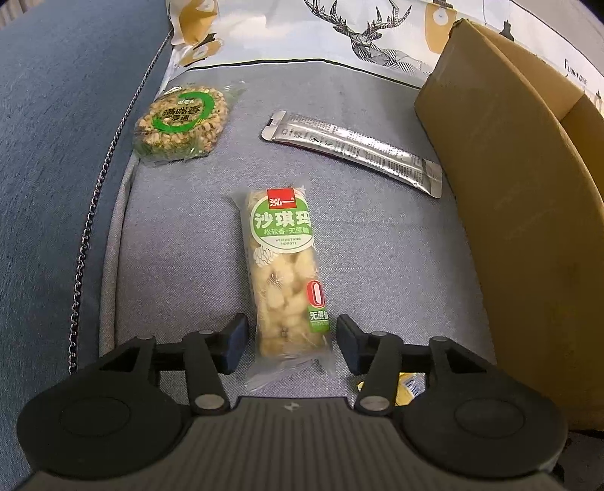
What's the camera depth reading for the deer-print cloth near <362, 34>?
0.324 metres
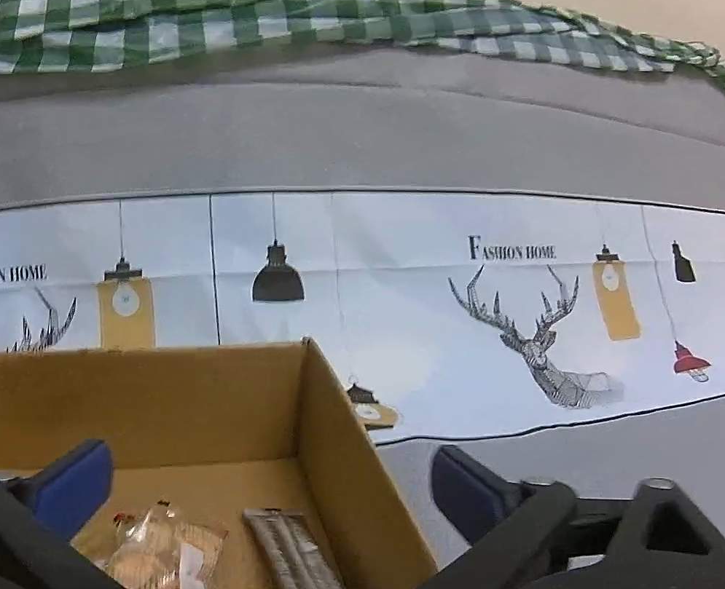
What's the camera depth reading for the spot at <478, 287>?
0.634 metres
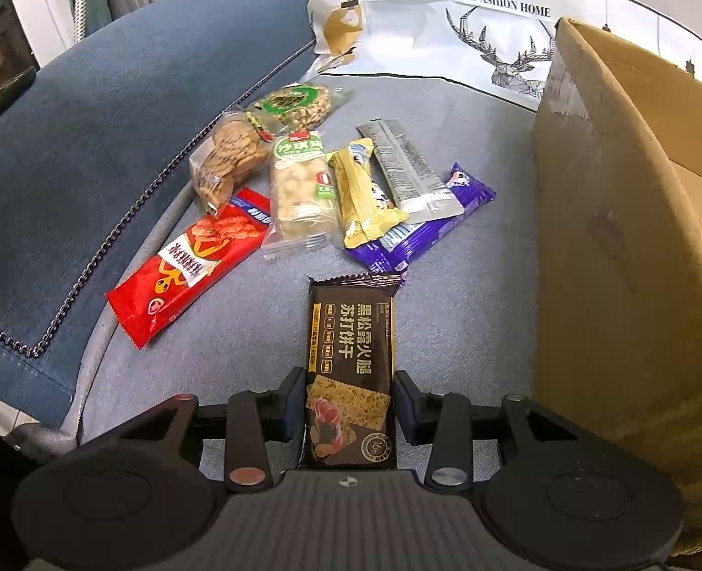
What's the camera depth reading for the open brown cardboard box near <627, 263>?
0.092 metres
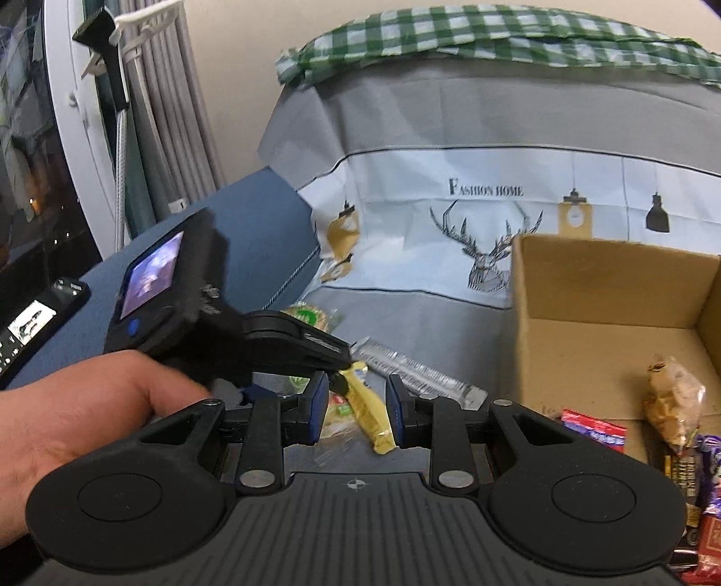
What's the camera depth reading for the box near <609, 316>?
0.297 metres
